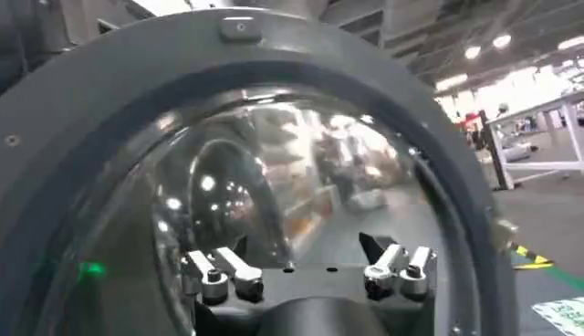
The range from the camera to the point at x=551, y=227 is one hundred ninety-seven centimetres.
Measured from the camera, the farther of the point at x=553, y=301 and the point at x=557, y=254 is the point at x=557, y=254.
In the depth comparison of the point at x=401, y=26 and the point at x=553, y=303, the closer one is the point at x=553, y=303.
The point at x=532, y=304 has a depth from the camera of one hundred sixteen centimetres.
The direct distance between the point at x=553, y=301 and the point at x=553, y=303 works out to one centimetre.
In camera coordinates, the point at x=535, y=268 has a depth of one hundred forty-four centimetres.
